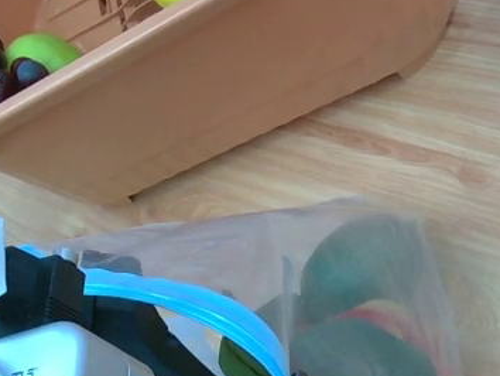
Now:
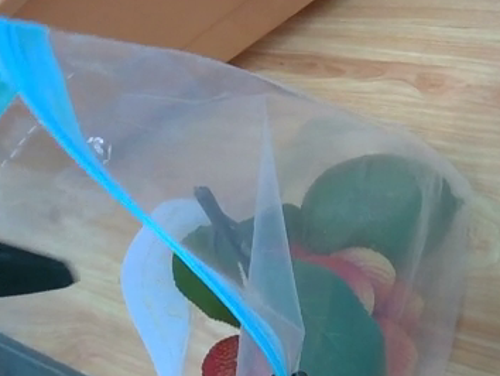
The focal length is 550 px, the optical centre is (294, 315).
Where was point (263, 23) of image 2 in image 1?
[322, 98]
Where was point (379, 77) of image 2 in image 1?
[424, 163]
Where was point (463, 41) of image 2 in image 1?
out of view
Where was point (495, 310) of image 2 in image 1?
out of view
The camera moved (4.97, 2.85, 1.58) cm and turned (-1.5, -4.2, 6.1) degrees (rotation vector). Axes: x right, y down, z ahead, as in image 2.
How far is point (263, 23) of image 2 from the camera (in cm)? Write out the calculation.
Match in image 1: (322, 98)
Lens distortion: small
With the camera's turn undone = (322, 98) rotated by (1.5, 4.2, -6.1) degrees = (339, 76)
Shift in x = 339 - 263 = 76 px
Pixels from centre = 339 - 294 = 45 px
Depth = (focal length * move right - pixels from centre * move ahead) / shift = (550 * 4.97 - 45 * 1.58) / 76 = (2733.5 - 71.1) / 76 = 2662.4 / 76 = 35.0 cm
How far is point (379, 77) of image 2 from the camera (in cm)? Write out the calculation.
Match in image 1: (424, 163)
Lens distortion: small
With the camera's turn undone = (424, 163) rotated by (1.5, 4.2, -6.1) degrees = (450, 129)
Shift in x = 450 - 379 = 71 px
Pixels from centre = 450 - 294 = 156 px
Depth = (focal length * move right - pixels from centre * move ahead) / shift = (550 * 4.97 - 156 * 1.58) / 71 = (2733.5 - 246.48) / 71 = 2487.02 / 71 = 35.0 cm
